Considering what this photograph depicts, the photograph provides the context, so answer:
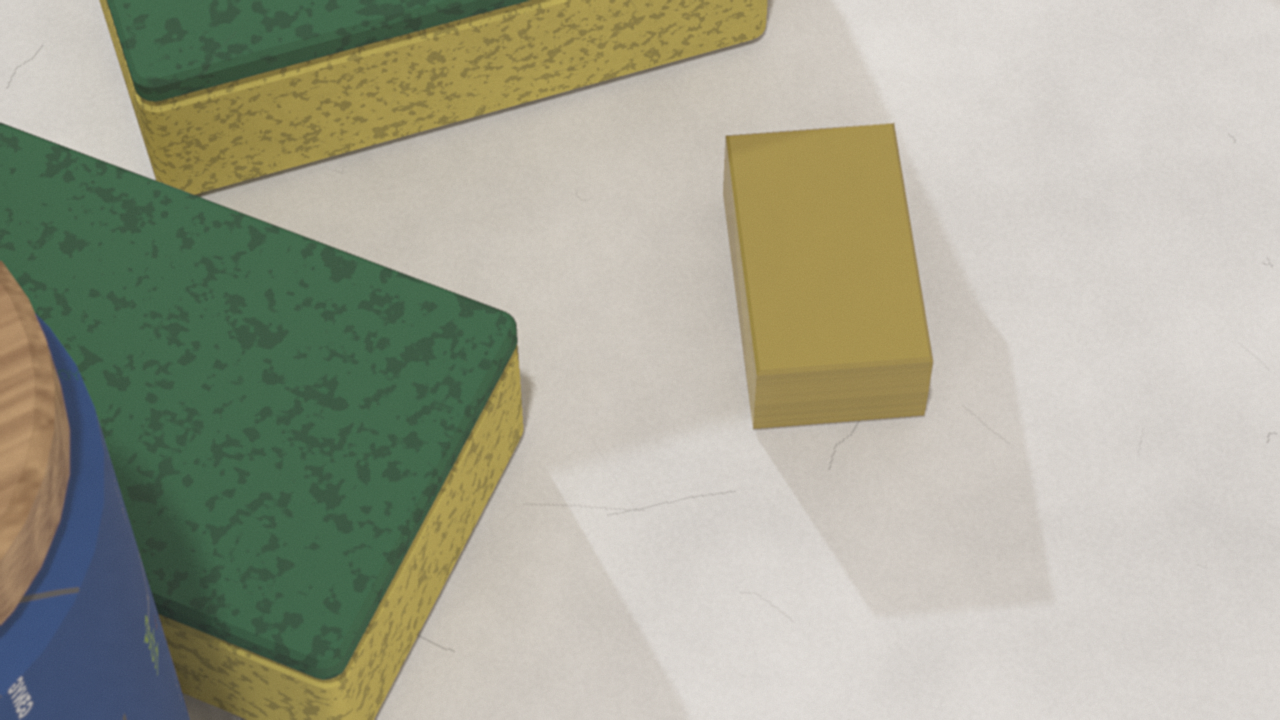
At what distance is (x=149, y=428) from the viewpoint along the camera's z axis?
1.548 feet

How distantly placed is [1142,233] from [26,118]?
0.199m

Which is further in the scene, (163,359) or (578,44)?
(578,44)

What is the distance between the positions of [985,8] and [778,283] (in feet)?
0.277

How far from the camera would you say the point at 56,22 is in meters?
0.556

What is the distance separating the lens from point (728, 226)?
530 millimetres

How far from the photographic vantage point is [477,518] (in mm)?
501

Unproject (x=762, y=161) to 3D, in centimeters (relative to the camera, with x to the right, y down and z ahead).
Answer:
(2.1, -3.4, 51.8)

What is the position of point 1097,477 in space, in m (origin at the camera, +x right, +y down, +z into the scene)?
(0.076, 0.020, 0.508)

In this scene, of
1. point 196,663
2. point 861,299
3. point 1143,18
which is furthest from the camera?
point 1143,18

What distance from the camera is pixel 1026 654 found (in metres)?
0.492

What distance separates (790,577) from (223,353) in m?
0.099

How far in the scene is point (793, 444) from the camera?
0.512 m

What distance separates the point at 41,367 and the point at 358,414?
0.394 feet

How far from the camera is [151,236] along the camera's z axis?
1.608 ft

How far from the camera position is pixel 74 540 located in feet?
1.193

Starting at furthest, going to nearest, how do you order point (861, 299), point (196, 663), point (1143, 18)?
point (1143, 18)
point (861, 299)
point (196, 663)

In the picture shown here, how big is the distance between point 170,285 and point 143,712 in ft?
0.332

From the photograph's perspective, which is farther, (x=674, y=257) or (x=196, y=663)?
(x=674, y=257)

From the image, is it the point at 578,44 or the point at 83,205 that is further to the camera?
the point at 578,44

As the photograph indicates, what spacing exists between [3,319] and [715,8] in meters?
0.210

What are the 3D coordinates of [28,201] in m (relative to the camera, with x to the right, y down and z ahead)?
(-0.099, -0.026, 0.493)

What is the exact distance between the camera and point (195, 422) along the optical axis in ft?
1.550
